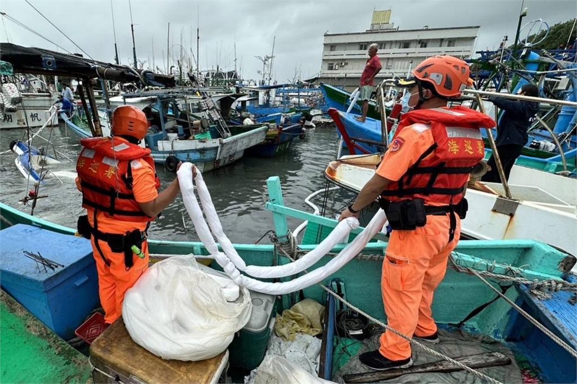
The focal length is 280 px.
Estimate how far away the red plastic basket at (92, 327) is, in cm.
252.3
